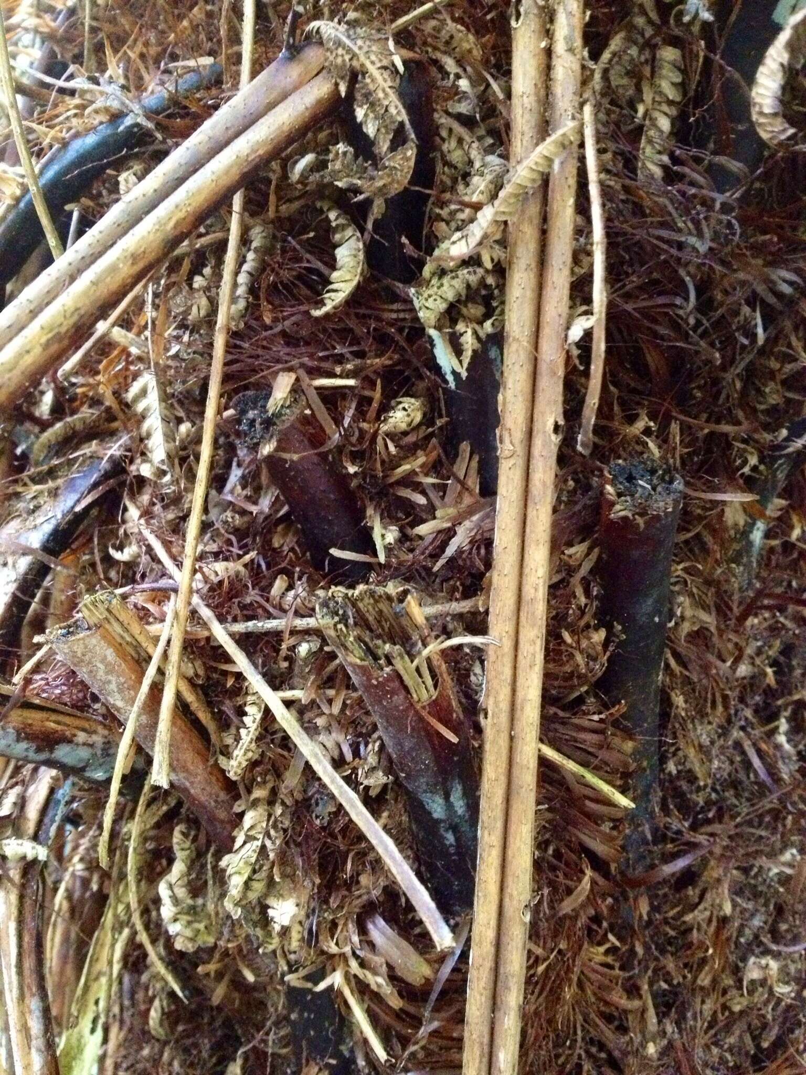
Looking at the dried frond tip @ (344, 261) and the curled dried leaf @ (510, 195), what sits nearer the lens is the curled dried leaf.
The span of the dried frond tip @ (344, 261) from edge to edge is 1 cm.
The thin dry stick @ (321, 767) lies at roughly 31 cm from the camera.
